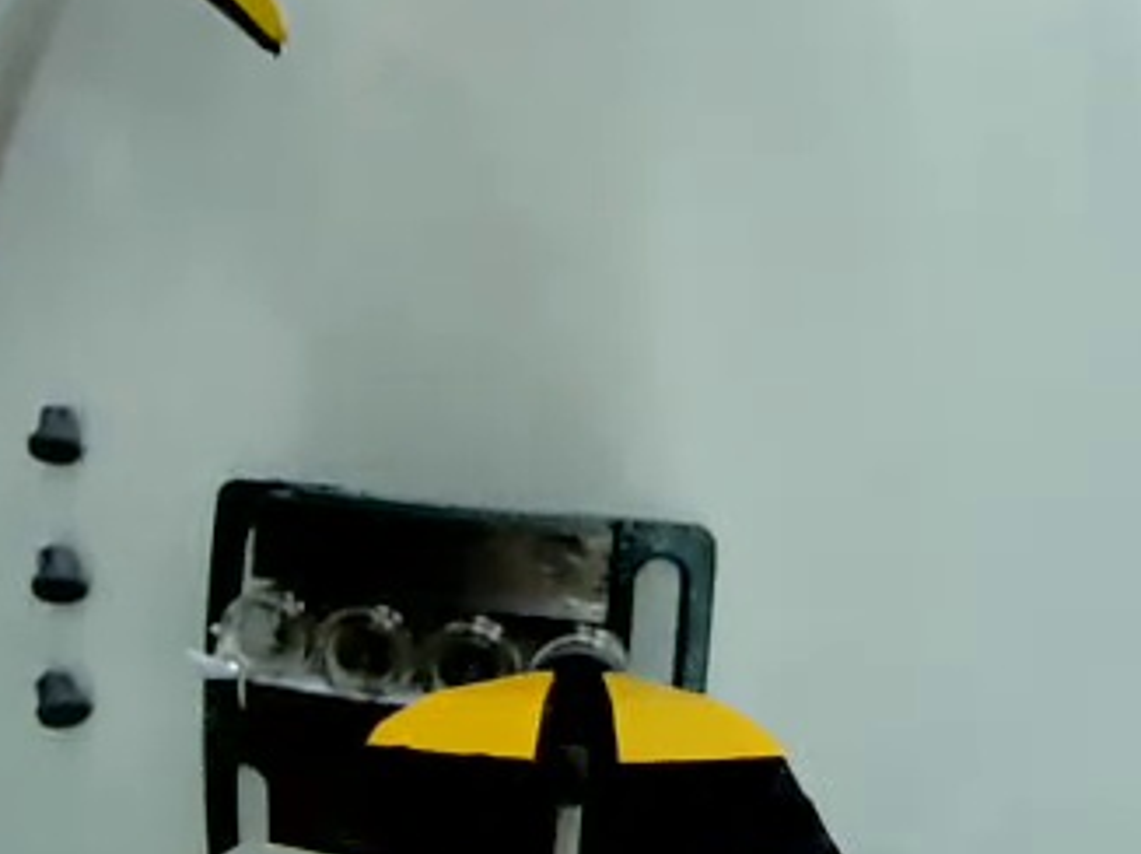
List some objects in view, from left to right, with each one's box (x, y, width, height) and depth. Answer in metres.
1. small black cap: [28, 402, 56, 64], 0.186 m
2. small black cap: [32, 542, 59, 64], 0.175 m
3. small black cap: [35, 668, 59, 64], 0.167 m

